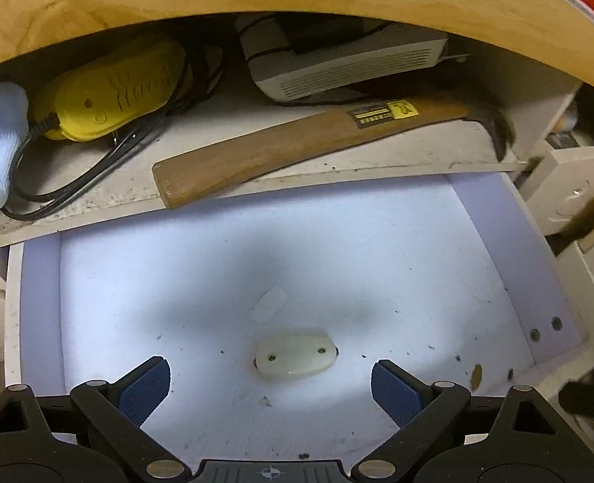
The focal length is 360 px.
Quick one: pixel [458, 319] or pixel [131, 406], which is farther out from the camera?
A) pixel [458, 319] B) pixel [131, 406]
A
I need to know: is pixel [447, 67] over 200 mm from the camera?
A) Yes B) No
A
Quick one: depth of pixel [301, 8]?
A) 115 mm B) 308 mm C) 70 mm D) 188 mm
A
